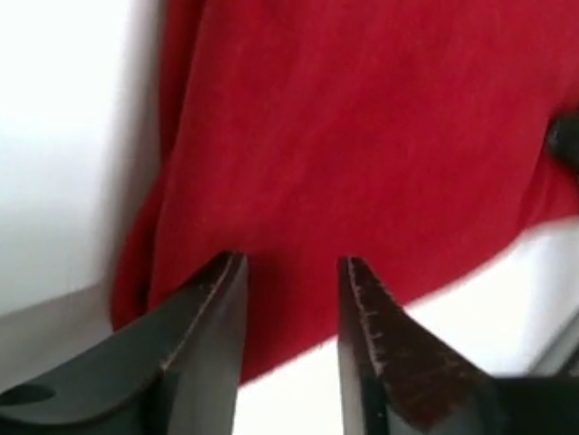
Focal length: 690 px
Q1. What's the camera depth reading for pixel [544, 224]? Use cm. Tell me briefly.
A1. The range from the camera to pixel [544, 224] is 32.3 cm.

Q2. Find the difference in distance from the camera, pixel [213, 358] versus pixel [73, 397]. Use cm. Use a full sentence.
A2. The camera's distance to pixel [213, 358] is greater than its distance to pixel [73, 397] by 3.5 cm.

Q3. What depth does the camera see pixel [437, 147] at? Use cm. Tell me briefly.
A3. By my estimate, pixel [437, 147] is 21.1 cm from the camera.

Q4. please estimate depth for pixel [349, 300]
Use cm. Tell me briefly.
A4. The camera sees pixel [349, 300] at a depth of 11.7 cm.

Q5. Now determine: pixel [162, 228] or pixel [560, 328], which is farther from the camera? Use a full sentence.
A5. Of pixel [162, 228] and pixel [560, 328], the more distant from the viewpoint is pixel [560, 328].

